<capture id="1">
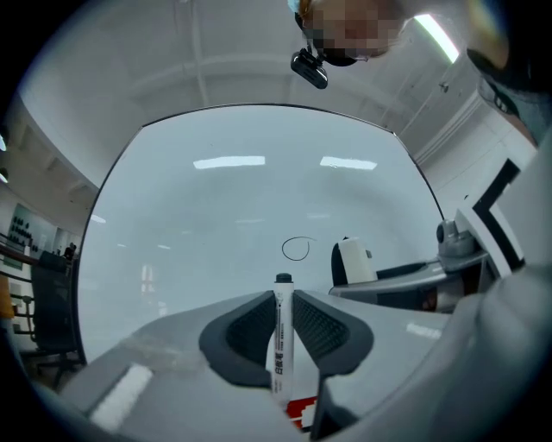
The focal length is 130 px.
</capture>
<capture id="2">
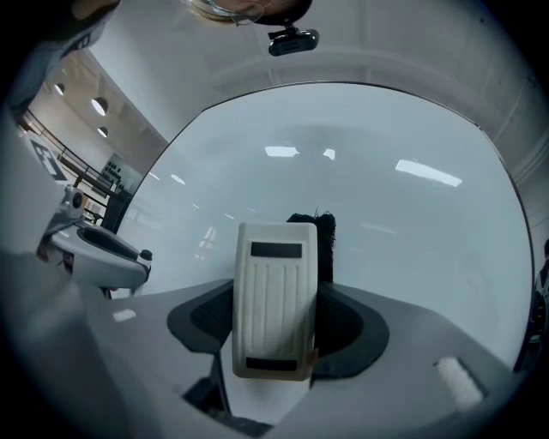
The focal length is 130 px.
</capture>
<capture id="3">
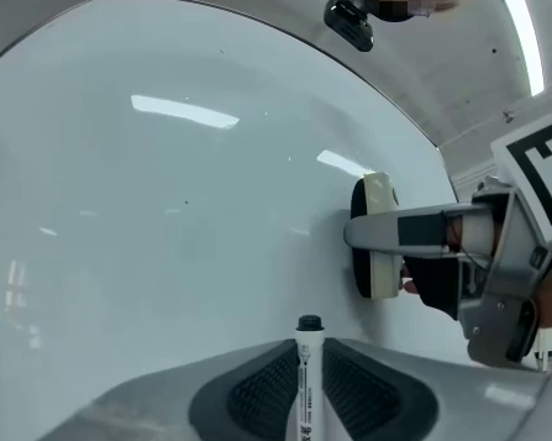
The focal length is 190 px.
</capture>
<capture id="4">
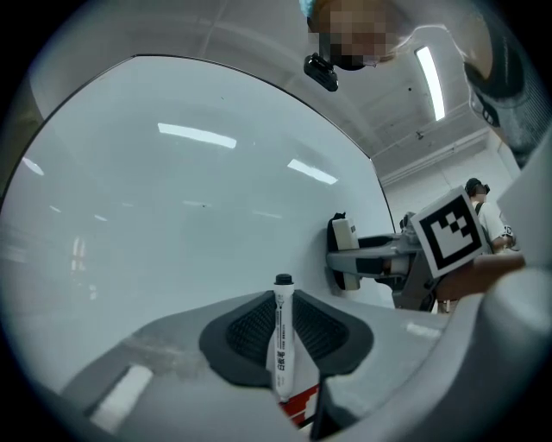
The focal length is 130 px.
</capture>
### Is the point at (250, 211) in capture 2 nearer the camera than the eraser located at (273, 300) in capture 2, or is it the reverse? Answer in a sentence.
Weighing the point at (250, 211) in capture 2 against the eraser located at (273, 300) in capture 2 for camera distance, the nearer is the eraser located at (273, 300) in capture 2.

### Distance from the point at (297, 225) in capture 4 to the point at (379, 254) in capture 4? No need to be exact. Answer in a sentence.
The estimated distance from the point at (297, 225) in capture 4 to the point at (379, 254) in capture 4 is 115 mm.

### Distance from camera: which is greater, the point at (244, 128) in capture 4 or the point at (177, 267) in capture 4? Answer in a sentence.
Of the pair the point at (244, 128) in capture 4 and the point at (177, 267) in capture 4, the one farther out is the point at (244, 128) in capture 4.

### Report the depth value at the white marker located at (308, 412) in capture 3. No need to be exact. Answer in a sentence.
The camera depth at the white marker located at (308, 412) in capture 3 is 75 mm.

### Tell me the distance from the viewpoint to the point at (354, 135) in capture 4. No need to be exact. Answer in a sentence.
The point at (354, 135) in capture 4 is at a depth of 1511 mm.

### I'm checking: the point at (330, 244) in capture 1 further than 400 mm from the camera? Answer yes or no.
no

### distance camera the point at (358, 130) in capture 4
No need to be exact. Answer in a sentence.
Seen from the camera, the point at (358, 130) in capture 4 lies at a depth of 1423 mm.

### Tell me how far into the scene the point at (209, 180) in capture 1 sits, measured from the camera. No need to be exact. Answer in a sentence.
The camera is separated from the point at (209, 180) in capture 1 by 214 mm.

